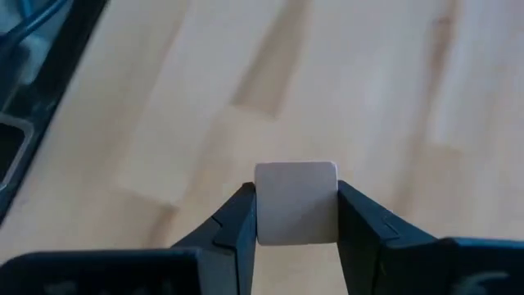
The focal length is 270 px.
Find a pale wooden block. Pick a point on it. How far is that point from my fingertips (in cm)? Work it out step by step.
Where the fingertips would meet: pixel (292, 193), depth ≈ 10.9 cm
Pale wooden block: pixel (297, 187), depth ≈ 9.6 cm
Ahead = object depth − fingertip depth = 9.6 − 10.9 = -1.3 cm
Right of the fingertips ≈ 0.1 cm
Down from the fingertips ≈ -0.4 cm
Total distance = √(ahead² + right² + down²) = √((-1.3)² + 0.1² + (-0.4)²) = 1.4 cm
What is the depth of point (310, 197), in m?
0.095
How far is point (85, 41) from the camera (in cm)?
17.5
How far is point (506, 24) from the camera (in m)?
0.181
